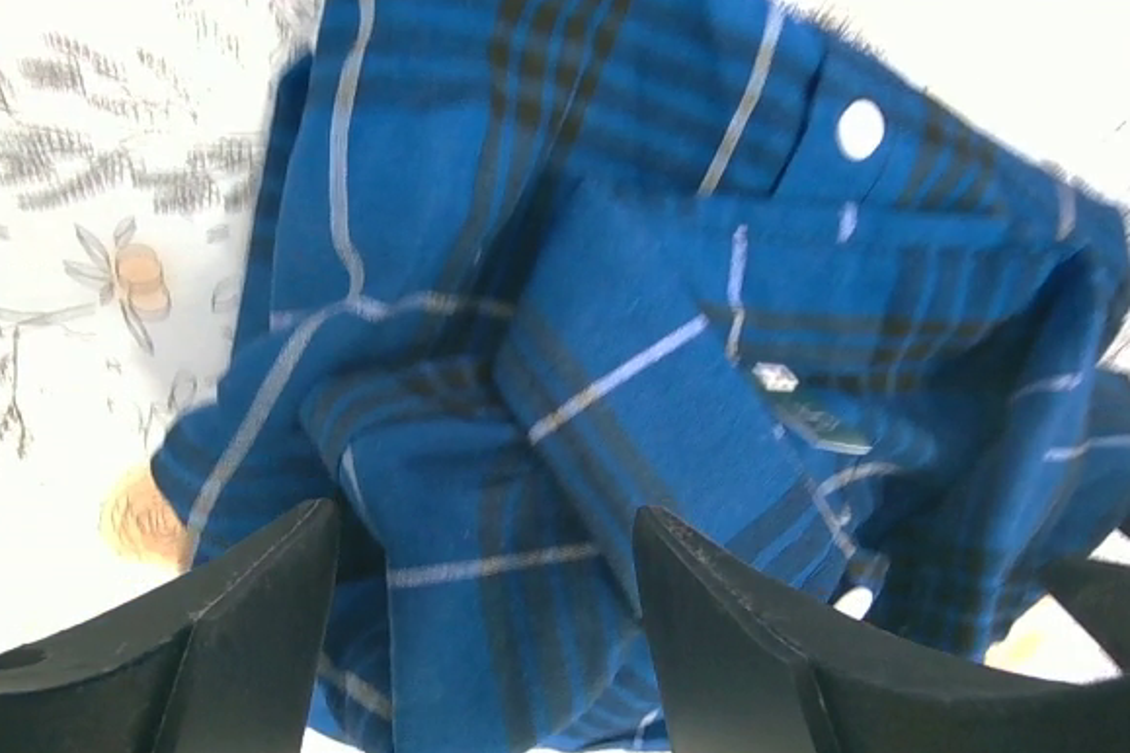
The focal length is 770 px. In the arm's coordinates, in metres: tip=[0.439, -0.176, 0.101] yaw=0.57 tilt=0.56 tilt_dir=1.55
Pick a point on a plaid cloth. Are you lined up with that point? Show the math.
Plaid cloth: at (580, 276)
Where the gripper would land: (464, 494)
Gap right in the picture ≈ 0.035 m
Gap up in the picture ≈ 0.038 m
Picture right, in the arm's axes = (cos(yaw), sin(yaw)) = (cos(0.57), sin(0.57)) = (0.842, 0.540)
Picture up, in the arm's axes = (-sin(yaw), cos(yaw)) = (-0.540, 0.842)
Move = gap right * picture right + gap up * picture up = 0.035 * (0.842, 0.540) + 0.038 * (-0.540, 0.842) = (0.009, 0.051) m
New position = tip + move = (0.439, -0.176) + (0.009, 0.051) = (0.448, -0.125) m
Distance to move = sqrt(0.009^2 + 0.051^2) = 0.052 m
Lined up (within 0.02 m)? 0.052 >= 0.02, so no
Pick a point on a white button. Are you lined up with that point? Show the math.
White button: at (863, 125)
Where the gripper would land: (464, 494)
Gap right in the picture ≈ 0.111 m
Gap up in the picture ≈ 0.070 m
Picture right, in the arm's axes = (cos(yaw), sin(yaw)) = (cos(0.57), sin(0.57)) = (0.842, 0.540)
Picture up, in the arm's axes = (-sin(yaw), cos(yaw)) = (-0.540, 0.842)
Move = gap right * picture right + gap up * picture up = 0.111 * (0.842, 0.540) + 0.070 * (-0.540, 0.842) = (0.056, 0.119) m
New position = tip + move = (0.439, -0.176) + (0.056, 0.119) = (0.495, -0.057) m
Distance to move = sqrt(0.056^2 + 0.119^2) = 0.132 m
Lined up (within 0.02 m)? 0.132 >= 0.02, so no
